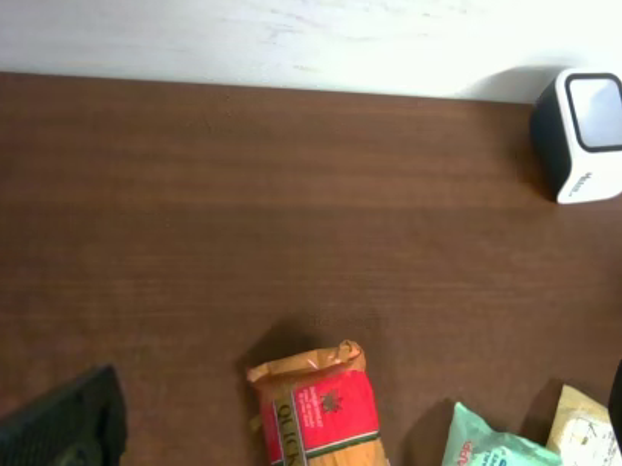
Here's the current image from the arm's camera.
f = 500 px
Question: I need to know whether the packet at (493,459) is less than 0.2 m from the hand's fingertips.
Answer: no

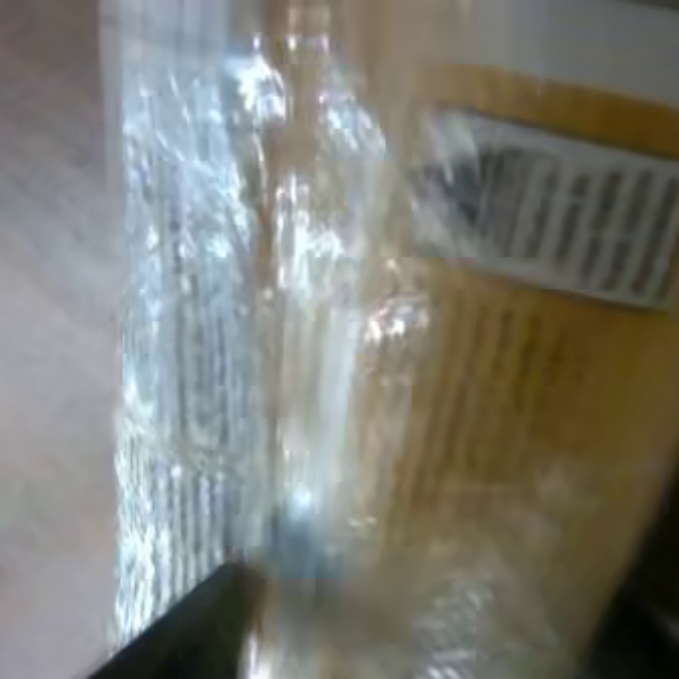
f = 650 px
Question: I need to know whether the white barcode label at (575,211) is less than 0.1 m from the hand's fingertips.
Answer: yes

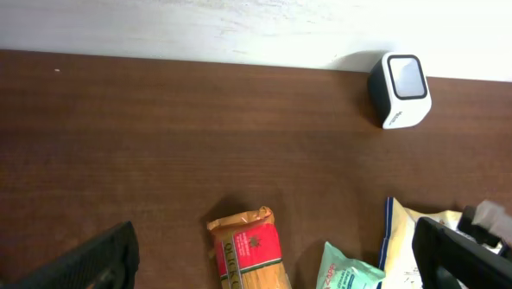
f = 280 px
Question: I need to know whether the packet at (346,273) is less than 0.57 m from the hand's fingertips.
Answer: yes

